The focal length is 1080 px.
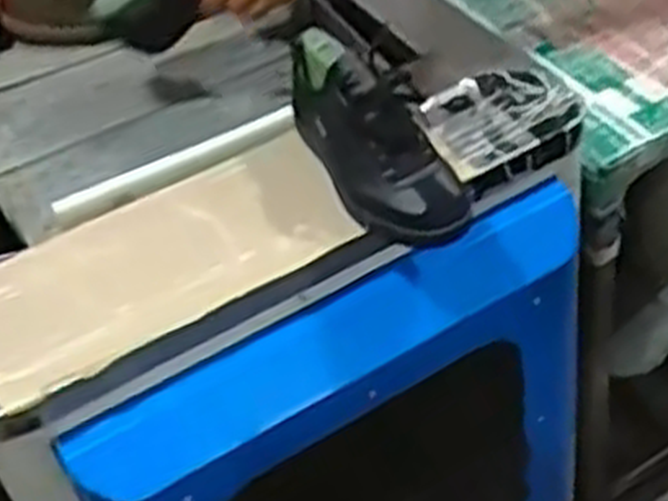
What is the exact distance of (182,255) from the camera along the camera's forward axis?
0.858 m

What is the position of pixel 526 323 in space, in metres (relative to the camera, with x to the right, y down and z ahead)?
(0.175, 0.067, 0.974)

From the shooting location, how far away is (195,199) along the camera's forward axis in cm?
88.9

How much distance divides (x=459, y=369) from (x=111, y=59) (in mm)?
491

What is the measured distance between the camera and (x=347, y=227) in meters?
0.882

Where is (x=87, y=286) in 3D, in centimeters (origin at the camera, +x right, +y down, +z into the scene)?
(-18.9, 2.8, 85.2)

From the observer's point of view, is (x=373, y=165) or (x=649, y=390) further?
(x=649, y=390)

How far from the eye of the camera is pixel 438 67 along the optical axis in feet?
3.295

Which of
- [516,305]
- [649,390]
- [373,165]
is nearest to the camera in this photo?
[373,165]

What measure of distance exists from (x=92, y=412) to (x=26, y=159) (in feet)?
1.146

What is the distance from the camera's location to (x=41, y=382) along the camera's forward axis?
0.817 m

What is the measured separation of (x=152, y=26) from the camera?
1093 mm

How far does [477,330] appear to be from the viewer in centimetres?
94.2

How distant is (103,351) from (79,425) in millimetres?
61

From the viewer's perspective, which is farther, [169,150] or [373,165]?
[169,150]

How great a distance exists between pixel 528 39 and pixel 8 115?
0.548 meters

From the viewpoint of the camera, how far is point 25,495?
4.854 ft

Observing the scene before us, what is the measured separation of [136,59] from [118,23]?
5.6cm

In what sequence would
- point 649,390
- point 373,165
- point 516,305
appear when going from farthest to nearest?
point 649,390, point 516,305, point 373,165

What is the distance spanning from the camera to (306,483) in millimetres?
935

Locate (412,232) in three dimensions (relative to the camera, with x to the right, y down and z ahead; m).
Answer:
(0.063, -0.014, 0.866)

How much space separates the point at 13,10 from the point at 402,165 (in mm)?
566

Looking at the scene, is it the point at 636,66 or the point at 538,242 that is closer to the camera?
the point at 538,242
